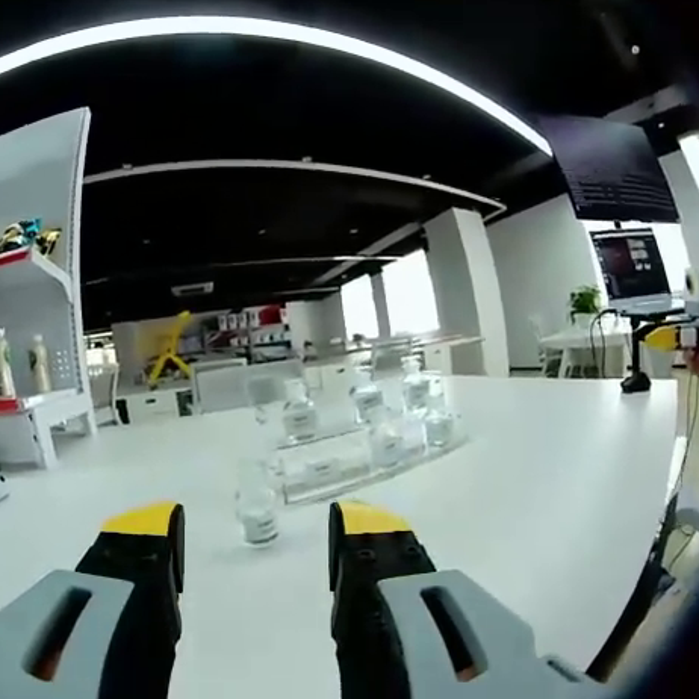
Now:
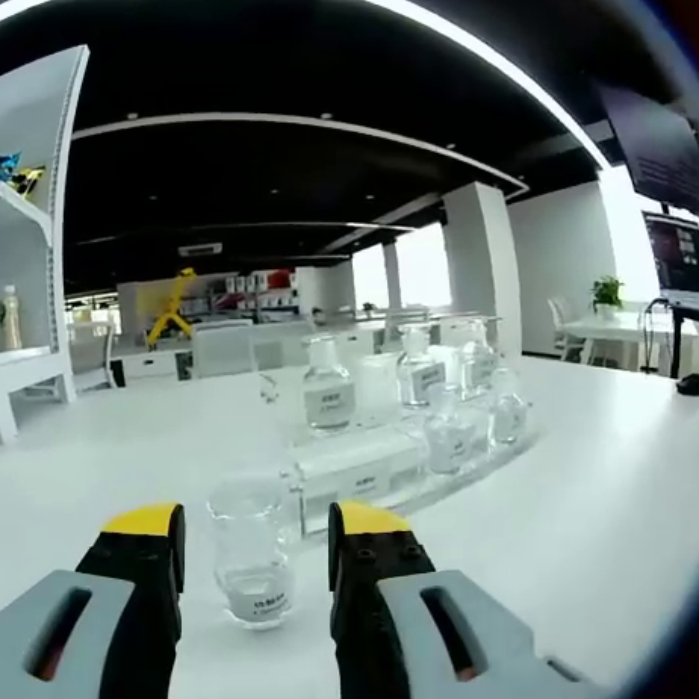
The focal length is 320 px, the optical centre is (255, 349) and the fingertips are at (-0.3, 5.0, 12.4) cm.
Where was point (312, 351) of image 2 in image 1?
[290, 389]
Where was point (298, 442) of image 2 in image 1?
[283, 447]
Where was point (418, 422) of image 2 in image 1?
[363, 433]
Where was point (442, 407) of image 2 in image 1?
[380, 423]
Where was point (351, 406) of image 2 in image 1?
[317, 424]
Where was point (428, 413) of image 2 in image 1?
[369, 428]
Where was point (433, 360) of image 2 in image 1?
[374, 390]
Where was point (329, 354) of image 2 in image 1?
[299, 391]
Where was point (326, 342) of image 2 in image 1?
[297, 383]
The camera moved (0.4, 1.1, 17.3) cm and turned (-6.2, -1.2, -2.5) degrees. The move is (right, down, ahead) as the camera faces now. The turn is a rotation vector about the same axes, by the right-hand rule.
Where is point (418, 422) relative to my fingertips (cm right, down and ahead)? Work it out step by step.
Same point in image 1: (363, 433)
Lens distortion: too large to triangulate
Estimated depth ≈ 27.3 cm
Right of the camera ≈ 15.7 cm
Down from the camera ≈ 7.1 cm
From the fingertips = (right, down, depth) − fingertips = (15.7, 7.1, 27.3) − (-0.3, 5.0, 12.4) = (16.0, 2.1, 14.9) cm
Between the fingers? no
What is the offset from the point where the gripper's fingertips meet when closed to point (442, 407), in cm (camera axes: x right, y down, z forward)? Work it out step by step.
Same point in image 1: (380, 423)
Lens distortion: too large to triangulate
Estimated depth ≈ 28.1 cm
Right of the camera ≈ 19.1 cm
Down from the camera ≈ 6.0 cm
From the fingertips = (right, down, depth) − fingertips = (19.1, 6.0, 28.1) − (-0.3, 5.0, 12.4) = (19.4, 1.0, 15.7) cm
Between the fingers? no
